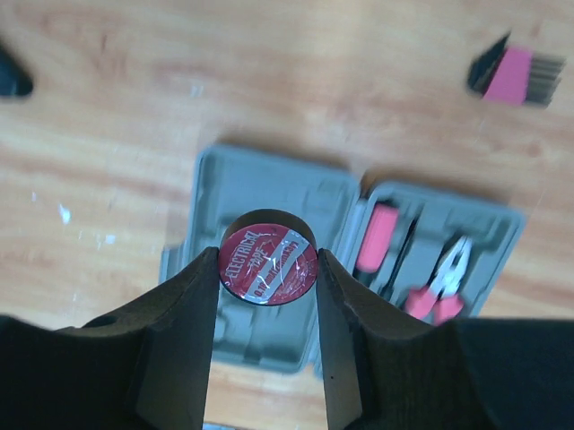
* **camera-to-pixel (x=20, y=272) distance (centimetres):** 32.3
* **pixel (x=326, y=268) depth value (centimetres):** 12.1
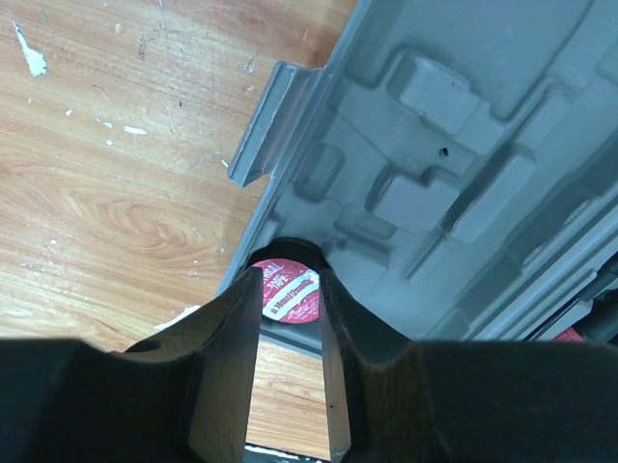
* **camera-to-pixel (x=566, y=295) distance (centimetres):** 16.3
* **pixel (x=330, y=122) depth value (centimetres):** 13.9
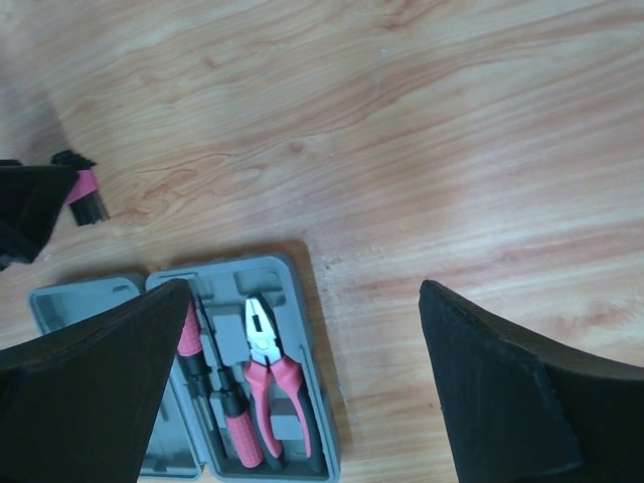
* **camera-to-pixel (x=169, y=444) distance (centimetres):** 37.7
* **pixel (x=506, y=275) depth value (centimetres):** 26.3
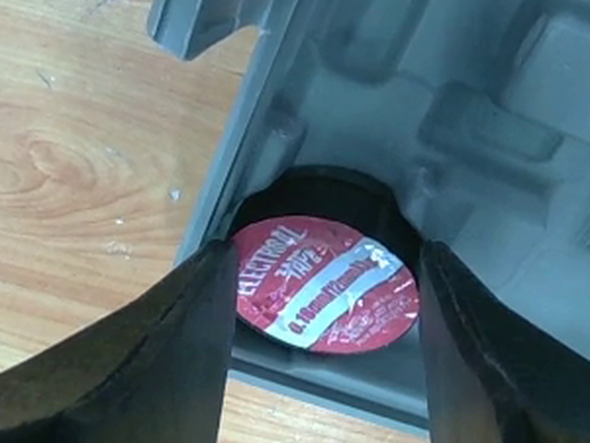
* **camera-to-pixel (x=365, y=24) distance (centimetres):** 12.7
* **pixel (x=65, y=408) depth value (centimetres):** 7.5
